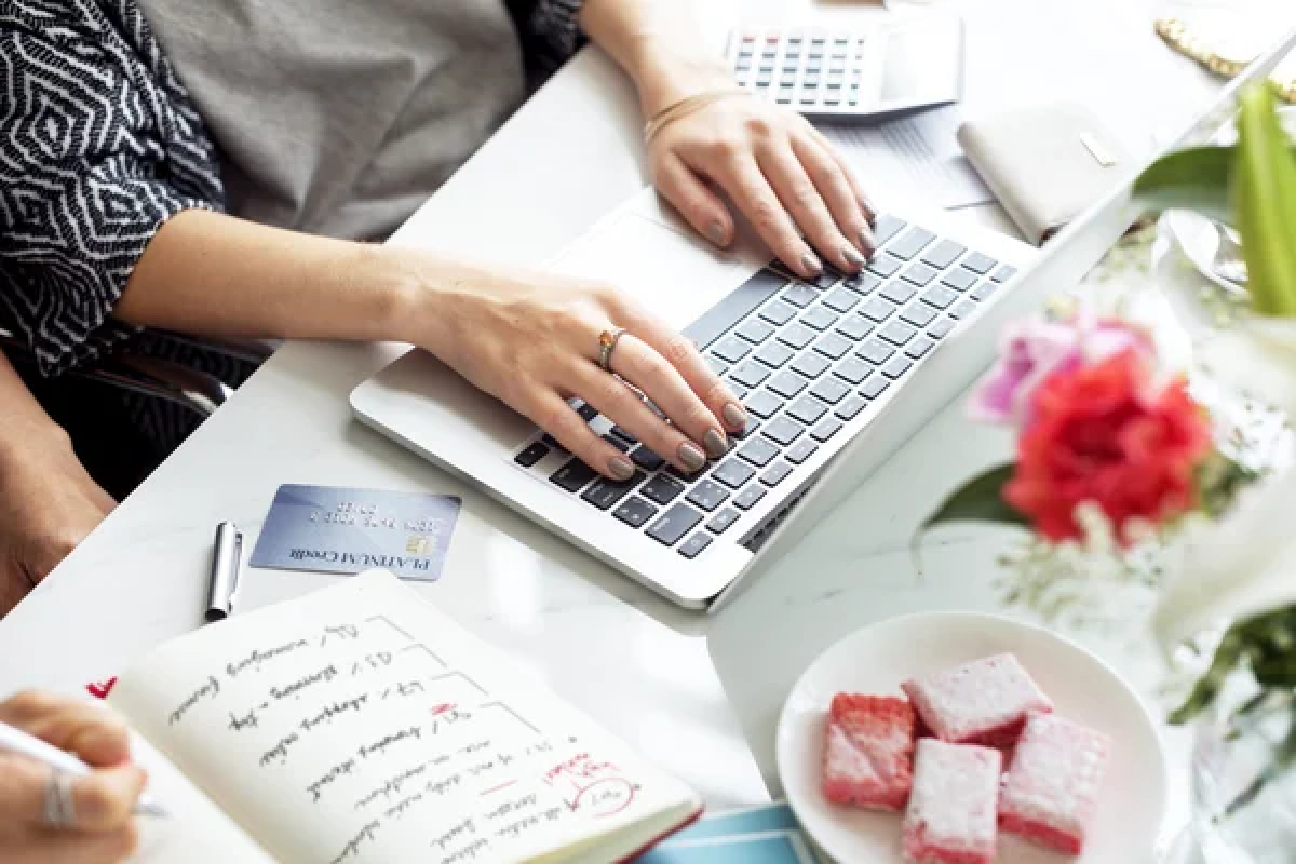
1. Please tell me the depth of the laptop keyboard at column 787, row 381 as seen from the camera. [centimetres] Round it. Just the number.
103
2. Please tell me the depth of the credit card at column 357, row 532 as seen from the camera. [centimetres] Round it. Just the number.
98
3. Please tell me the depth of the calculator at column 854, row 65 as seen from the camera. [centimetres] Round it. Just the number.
123
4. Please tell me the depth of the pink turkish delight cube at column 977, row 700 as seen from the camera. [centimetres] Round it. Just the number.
85
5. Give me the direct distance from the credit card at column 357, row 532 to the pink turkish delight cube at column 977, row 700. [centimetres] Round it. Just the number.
30
